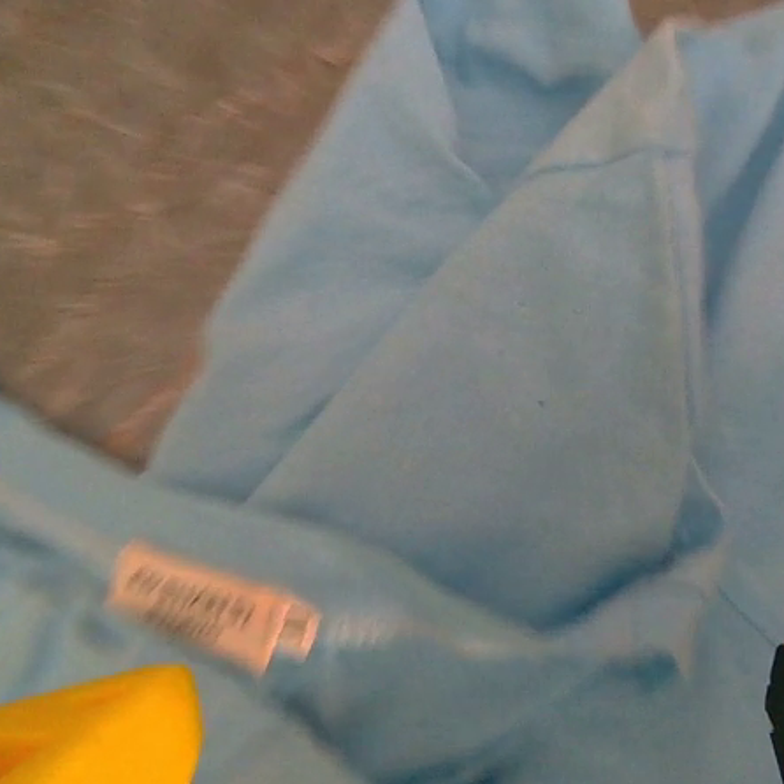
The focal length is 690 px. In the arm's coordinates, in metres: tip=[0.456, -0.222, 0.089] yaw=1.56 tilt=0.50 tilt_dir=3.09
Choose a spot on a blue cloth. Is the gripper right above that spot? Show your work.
Blue cloth: at (623, 377)
Where the gripper would land: (478, 587)
Error right in the picture: about 0.034 m
Error up in the picture: about 0.048 m
Picture right, in the arm's axes = (cos(yaw), sin(yaw)) = (cos(1.56), sin(1.56)) = (0.011, 1.000)
Picture up, in the arm's axes = (-sin(yaw), cos(yaw)) = (-1.000, 0.011)
Move = error right * picture right + error up * picture up = 0.034 * (0.011, 1.000) + 0.048 * (-1.000, 0.011) = (-0.048, 0.035) m
Target = tip + move = (0.456, -0.222) + (-0.048, 0.035) = (0.408, -0.187) m
Length of the move = sqrt((-0.048)^2 + 0.035^2) = 0.059 m
Lined up (within 0.02 m)? 0.059 >= 0.02, so no
